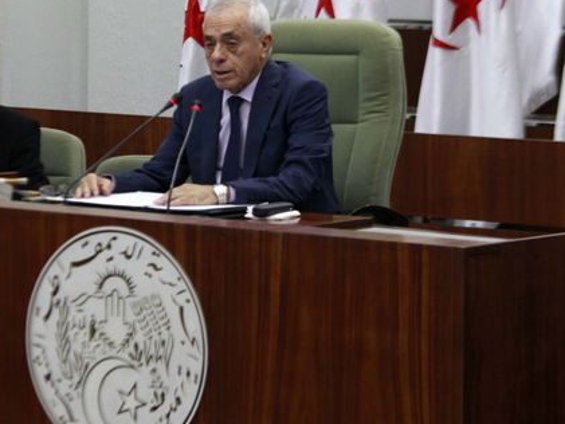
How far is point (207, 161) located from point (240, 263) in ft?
9.91

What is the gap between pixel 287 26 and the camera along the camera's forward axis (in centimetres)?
942

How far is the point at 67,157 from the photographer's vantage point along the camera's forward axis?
9.57 metres

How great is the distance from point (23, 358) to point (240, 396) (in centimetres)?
54

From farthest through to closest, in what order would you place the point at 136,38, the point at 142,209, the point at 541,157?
the point at 136,38
the point at 541,157
the point at 142,209

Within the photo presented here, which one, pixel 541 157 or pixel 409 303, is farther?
pixel 541 157

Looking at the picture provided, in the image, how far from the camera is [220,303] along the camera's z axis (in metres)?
5.79

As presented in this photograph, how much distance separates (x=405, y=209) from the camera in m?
11.2

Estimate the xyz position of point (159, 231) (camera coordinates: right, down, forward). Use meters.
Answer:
(-0.22, 0.03, 5.90)

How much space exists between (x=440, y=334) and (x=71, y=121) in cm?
715

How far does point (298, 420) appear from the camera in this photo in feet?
18.7

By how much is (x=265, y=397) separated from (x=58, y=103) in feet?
39.8

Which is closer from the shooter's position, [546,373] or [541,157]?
[546,373]

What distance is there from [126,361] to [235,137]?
2.83 meters

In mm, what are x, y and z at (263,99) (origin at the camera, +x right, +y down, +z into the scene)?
(-49, -290, 8668)

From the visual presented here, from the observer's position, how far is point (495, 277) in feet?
18.0

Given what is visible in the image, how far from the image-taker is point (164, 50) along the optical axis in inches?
676

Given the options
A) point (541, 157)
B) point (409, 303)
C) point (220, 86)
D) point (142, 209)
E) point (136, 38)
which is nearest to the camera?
point (409, 303)

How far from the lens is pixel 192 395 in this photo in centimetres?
584

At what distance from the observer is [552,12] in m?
13.2

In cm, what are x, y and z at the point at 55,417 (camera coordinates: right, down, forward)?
(-41, 37, 607)

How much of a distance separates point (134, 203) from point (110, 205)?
0.31 m
